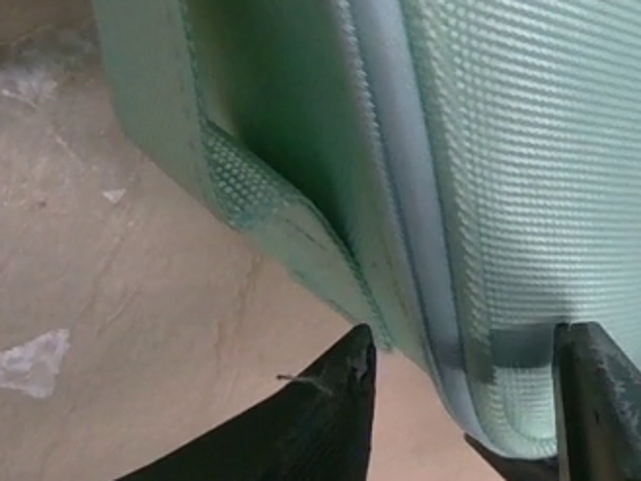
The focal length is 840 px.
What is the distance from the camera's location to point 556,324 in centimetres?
14.4

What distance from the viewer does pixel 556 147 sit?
0.123 m

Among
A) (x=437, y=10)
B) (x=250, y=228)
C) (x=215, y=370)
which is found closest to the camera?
(x=437, y=10)

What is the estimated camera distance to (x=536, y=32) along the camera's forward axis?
0.109m

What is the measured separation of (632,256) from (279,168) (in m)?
0.068

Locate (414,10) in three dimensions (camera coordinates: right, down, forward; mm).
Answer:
(11, -27, 98)

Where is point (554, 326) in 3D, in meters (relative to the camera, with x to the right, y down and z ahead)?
(0.041, 0.015, 0.145)

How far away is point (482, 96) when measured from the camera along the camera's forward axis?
0.109m

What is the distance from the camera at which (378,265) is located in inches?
5.27

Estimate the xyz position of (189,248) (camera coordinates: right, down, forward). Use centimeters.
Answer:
(-3.0, 0.2, 21.4)

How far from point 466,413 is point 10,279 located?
3.93 inches

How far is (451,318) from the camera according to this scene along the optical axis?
13.2 centimetres

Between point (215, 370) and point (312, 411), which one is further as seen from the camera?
point (215, 370)

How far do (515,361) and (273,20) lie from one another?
2.80 inches

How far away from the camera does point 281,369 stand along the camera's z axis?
10.03 inches

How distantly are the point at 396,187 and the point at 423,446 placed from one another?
0.229m

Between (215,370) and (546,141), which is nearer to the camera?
(546,141)

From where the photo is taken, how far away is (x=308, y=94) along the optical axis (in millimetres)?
115

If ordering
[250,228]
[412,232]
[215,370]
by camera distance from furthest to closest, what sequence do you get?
[215,370], [250,228], [412,232]

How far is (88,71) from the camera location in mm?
179

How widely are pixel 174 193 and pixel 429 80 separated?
111 millimetres

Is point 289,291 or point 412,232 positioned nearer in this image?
point 412,232
